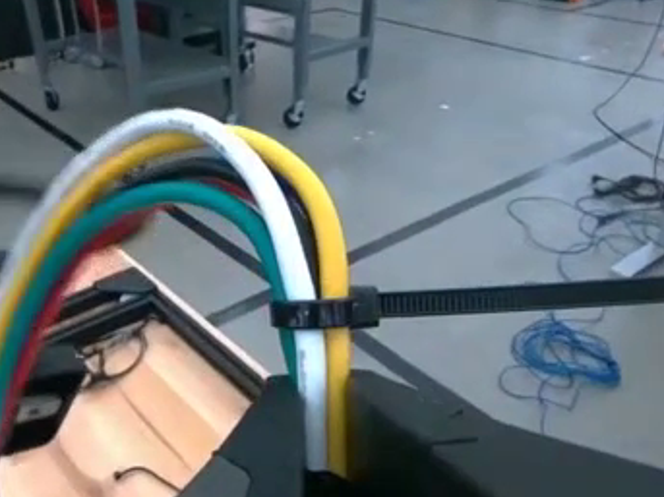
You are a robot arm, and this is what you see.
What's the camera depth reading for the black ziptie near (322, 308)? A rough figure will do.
0.1 metres.
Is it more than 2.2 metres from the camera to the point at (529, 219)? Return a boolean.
True
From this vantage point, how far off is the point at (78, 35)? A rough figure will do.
4.2 metres.
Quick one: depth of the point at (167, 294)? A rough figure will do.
0.8 metres.
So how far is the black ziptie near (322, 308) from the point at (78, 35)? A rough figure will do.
4.7 metres.
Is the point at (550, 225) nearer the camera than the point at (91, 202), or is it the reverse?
The point at (91, 202).
